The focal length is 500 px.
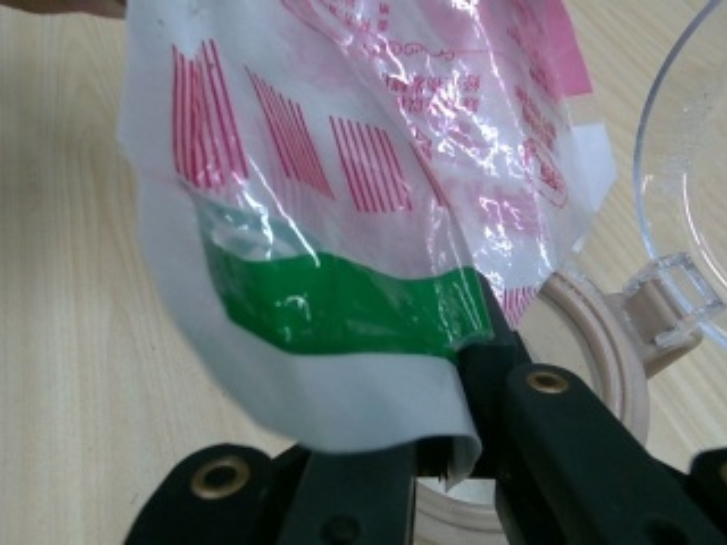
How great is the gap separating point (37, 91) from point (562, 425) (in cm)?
34.8

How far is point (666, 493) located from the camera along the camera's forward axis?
0.049m

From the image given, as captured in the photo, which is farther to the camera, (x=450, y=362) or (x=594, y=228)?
(x=594, y=228)

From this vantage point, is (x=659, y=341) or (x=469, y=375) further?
(x=659, y=341)

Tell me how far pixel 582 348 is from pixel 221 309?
0.315 feet

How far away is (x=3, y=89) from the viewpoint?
0.990ft

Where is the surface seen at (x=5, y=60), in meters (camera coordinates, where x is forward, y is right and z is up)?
(0.315, -0.219, 0.131)

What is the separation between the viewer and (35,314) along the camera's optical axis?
229 millimetres

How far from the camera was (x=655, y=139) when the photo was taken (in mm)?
109

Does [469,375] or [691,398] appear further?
[691,398]

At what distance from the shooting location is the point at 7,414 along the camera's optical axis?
0.677 feet

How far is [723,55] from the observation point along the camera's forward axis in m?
0.098

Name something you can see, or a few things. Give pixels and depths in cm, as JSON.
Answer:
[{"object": "jar", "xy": [591, 341], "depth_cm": 12.4}]

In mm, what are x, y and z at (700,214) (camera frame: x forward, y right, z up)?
(253, 181, 31)

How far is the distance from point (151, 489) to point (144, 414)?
0.030 metres

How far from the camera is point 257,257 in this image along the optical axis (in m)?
0.077

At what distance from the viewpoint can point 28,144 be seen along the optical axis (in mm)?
280

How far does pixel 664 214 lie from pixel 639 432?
0.051 metres
